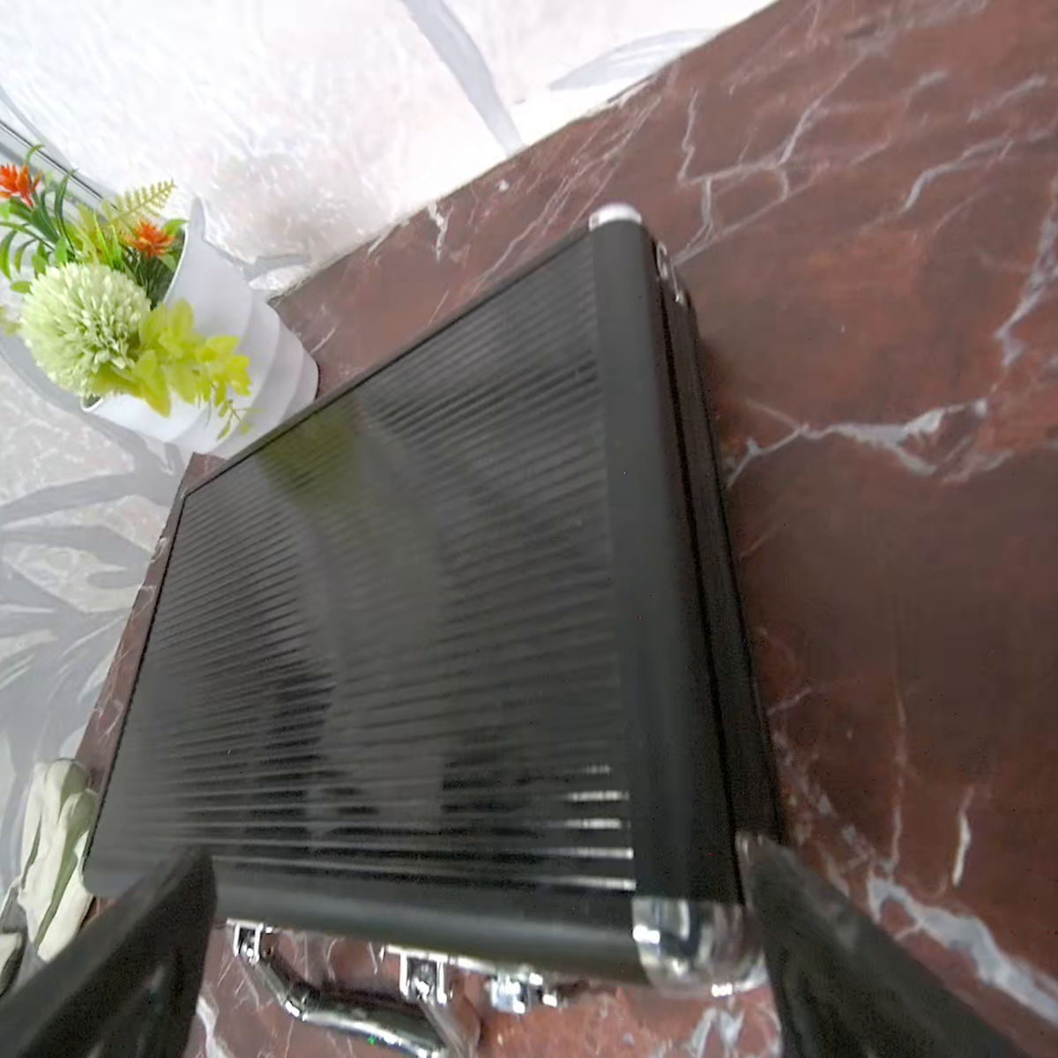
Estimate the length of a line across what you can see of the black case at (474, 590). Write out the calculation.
Physical size ~ 19.7 cm
Endpoints: (414, 947), (530, 263)
Apparent size = sqrt((530 - 414)**2 + (947 - 263)**2) = 694 px
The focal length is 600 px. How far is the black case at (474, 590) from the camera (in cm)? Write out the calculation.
Distance = focal length * physical size / apparent size = 600 * 19.7 / 694 = 17.0 cm
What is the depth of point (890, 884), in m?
0.142
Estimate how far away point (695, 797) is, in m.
0.120
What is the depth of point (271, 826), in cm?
19.3
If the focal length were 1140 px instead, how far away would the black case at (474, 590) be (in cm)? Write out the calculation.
Distance = focal length * physical size / apparent size = 1140 * 19.7 / 694 = 32.4 cm
